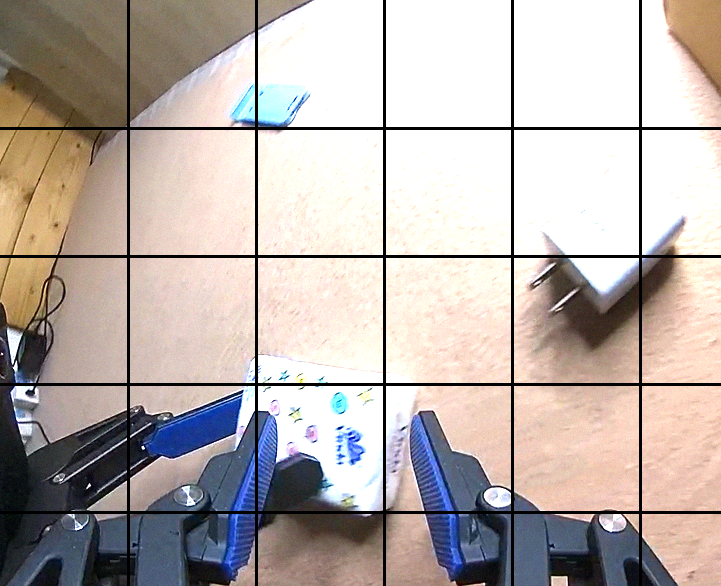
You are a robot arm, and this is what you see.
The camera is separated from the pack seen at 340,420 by 13.9cm.
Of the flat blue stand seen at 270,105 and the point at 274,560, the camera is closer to the point at 274,560.
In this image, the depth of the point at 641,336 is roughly 11.6cm.
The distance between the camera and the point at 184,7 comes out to 33.4cm.
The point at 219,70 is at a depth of 37.5cm.
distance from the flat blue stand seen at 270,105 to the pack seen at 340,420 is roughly 24.5cm
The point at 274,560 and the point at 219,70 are 46.1cm apart.
